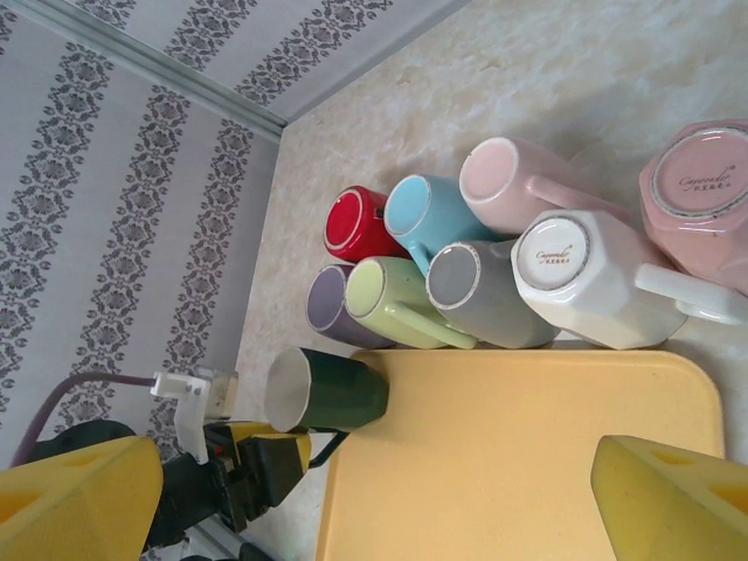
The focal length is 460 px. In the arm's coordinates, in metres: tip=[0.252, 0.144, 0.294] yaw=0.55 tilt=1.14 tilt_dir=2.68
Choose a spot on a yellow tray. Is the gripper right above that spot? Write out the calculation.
Yellow tray: pixel (526, 468)
Going straight down, the gripper lands at: (744, 479)
Error right in the picture ≈ -0.138 m
Error up in the picture ≈ 0.012 m
Picture right, in the arm's axes = (cos(yaw), sin(yaw)) = (cos(0.55), sin(0.55)) = (0.853, 0.523)
Picture up, in the arm's axes = (-sin(yaw), cos(yaw)) = (-0.523, 0.853)
Move = error right × picture right + error up × picture up = -0.138 × (0.853, 0.523) + 0.012 × (-0.523, 0.853) = (-0.124, -0.062) m
Goal = tip + move = (0.252, 0.144) + (-0.124, -0.062) = (0.128, 0.082) m
Length of the move = √((-0.124)² + (-0.062)²) = 0.139 m
Lined up (within 0.02 m)? 0.139 ≥ 0.02, so no
